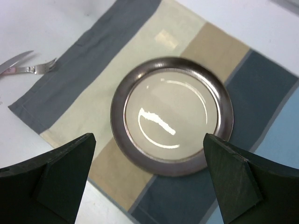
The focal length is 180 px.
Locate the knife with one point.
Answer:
(14, 61)

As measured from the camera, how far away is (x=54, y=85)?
38.7 cm

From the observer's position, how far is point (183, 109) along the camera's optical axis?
1.156 ft

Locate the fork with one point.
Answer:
[39,67]

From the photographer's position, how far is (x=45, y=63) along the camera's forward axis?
40.2cm

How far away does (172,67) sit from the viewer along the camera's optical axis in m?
0.36

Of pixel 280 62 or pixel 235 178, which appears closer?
pixel 235 178

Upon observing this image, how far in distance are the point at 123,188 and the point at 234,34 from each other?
39.1 cm

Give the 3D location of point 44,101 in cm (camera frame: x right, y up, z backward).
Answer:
(-21.4, 2.0, -37.9)

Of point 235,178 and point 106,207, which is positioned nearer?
point 235,178

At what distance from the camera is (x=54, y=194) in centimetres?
8.8

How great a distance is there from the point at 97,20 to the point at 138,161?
1.091 ft

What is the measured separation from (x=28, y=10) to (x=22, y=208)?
52.7 centimetres

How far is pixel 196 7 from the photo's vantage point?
1.378 ft

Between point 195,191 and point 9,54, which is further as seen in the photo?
point 9,54

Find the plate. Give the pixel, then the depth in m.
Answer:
[172,114], 0.351 m

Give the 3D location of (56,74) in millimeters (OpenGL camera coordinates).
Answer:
(-197, 79, -393)

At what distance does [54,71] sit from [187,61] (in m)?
0.28

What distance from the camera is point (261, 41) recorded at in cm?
39.2

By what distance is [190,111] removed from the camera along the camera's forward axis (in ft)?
1.15
